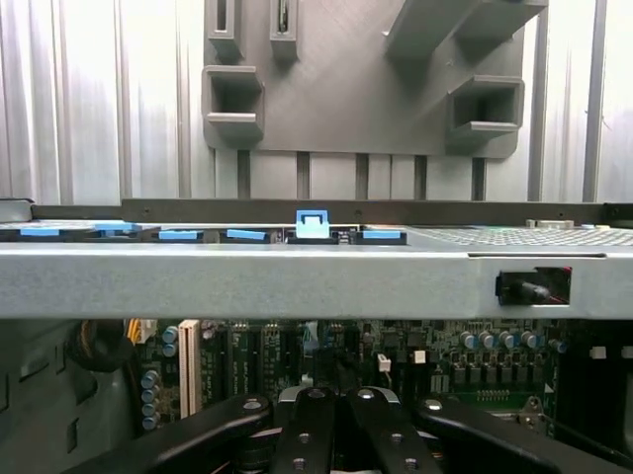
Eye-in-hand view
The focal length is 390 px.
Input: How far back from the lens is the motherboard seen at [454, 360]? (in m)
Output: 0.254 m.
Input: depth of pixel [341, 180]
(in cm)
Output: 26.4 cm.
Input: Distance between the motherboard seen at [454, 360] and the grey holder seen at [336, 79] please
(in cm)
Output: 20.0 cm.
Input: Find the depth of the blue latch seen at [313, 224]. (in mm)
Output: 131 mm.
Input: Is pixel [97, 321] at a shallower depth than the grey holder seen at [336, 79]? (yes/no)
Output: Yes.
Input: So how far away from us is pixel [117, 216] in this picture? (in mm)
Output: 252 mm.
